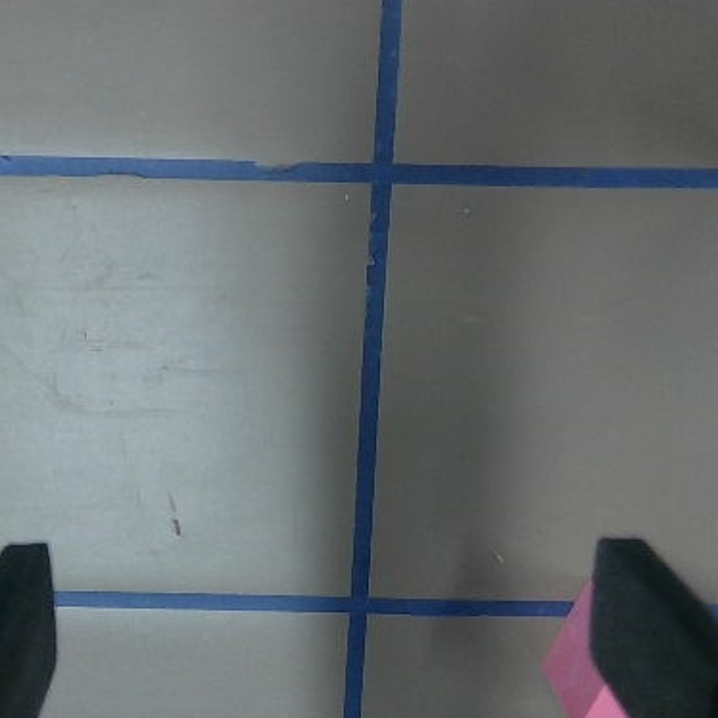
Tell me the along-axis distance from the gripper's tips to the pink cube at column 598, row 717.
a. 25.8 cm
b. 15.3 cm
a.
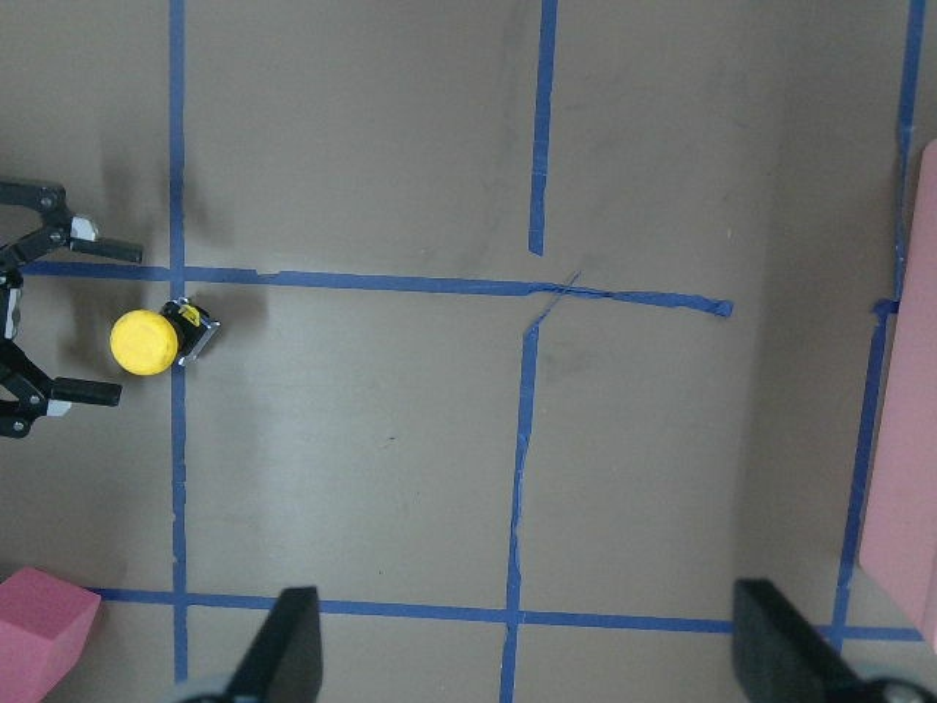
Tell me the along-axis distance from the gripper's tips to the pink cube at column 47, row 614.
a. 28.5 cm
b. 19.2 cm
a.
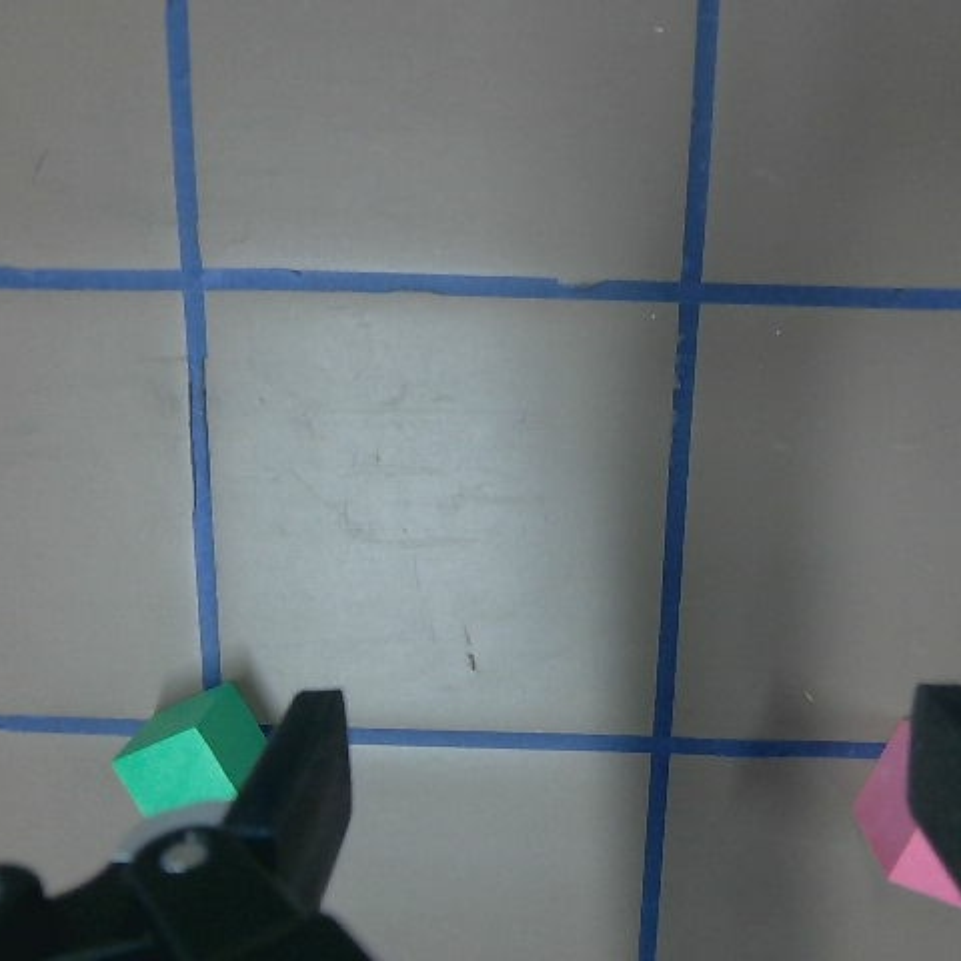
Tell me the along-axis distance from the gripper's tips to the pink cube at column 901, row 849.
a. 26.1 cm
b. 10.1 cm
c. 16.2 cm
a.
